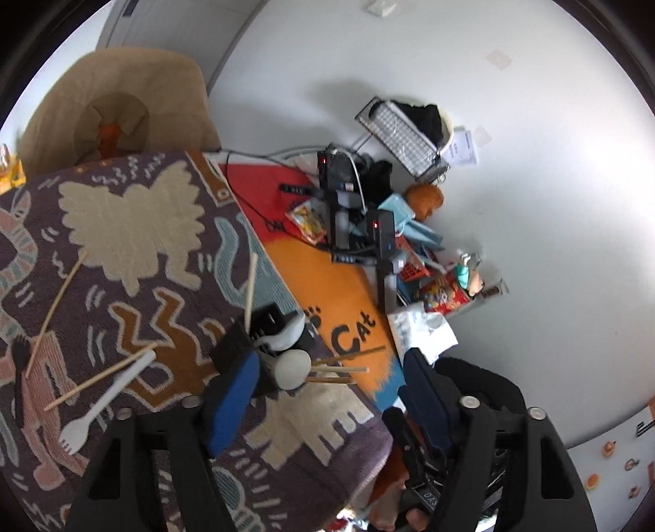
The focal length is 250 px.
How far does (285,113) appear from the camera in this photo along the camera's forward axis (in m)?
0.886

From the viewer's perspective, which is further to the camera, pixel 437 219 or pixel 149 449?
pixel 437 219

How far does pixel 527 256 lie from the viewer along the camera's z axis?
0.537 meters

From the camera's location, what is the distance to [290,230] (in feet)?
1.618

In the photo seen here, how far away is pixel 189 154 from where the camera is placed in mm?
413

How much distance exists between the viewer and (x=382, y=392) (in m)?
0.433

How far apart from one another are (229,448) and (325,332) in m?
0.247

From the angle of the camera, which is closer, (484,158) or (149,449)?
(149,449)

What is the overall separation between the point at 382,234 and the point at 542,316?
0.565 meters

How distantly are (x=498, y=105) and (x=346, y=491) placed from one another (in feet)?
3.082

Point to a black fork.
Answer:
(18,368)

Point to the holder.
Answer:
[262,348]

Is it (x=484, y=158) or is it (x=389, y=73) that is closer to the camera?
(x=484, y=158)

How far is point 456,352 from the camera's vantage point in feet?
2.439

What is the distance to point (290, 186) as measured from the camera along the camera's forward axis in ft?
1.573

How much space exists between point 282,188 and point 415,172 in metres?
0.322

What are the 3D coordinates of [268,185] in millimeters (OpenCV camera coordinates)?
(-137, -223, 523)

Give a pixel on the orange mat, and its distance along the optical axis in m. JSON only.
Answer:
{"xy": [327, 278], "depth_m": 0.494}

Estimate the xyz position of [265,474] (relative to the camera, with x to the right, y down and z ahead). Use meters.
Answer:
(-0.079, 0.232, 0.237)

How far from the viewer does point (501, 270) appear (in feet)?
1.960

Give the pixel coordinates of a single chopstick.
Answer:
(98, 378)
